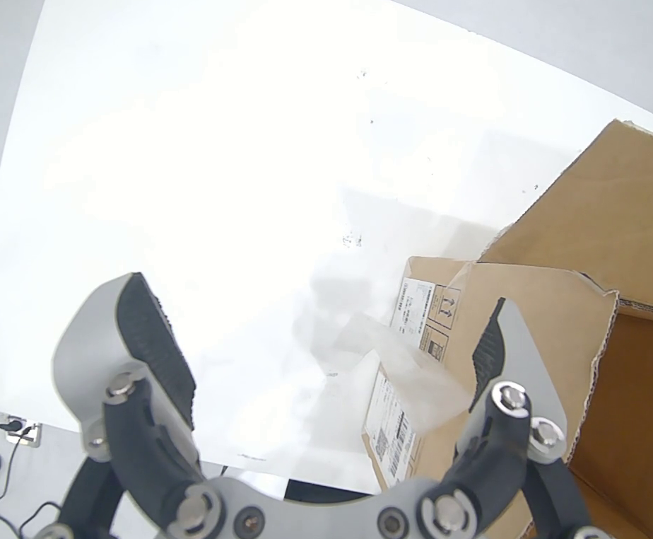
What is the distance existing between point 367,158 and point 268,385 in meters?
0.297

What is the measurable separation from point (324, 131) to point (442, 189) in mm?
157

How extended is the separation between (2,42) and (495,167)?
4.375ft

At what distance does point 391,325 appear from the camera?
1.366ft

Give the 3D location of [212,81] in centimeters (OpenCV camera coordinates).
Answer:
(-12.7, -21.0, 37.8)

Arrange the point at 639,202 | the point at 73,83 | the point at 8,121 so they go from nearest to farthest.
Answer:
the point at 639,202, the point at 73,83, the point at 8,121

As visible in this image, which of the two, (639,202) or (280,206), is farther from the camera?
(280,206)

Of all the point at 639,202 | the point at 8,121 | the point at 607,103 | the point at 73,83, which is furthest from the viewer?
the point at 8,121

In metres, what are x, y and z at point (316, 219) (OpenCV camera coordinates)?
(-0.011, -0.058, 0.400)

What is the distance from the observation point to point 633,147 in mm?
170

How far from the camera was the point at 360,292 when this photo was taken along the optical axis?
0.412 meters

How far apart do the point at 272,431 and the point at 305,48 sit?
0.457m

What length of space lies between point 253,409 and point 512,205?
1.348ft

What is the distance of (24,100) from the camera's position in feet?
1.172

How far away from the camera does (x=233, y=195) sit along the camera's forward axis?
388 mm

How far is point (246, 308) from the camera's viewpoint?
0.398 m

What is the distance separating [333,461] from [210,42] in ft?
1.712

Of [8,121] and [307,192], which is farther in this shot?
[8,121]

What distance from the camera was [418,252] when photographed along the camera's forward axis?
41.6 centimetres

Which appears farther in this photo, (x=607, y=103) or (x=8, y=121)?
(x=8, y=121)

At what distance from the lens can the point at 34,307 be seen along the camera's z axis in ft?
1.223

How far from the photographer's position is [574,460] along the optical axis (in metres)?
0.431

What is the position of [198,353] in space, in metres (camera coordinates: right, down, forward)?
(-0.152, 0.100, 0.395)
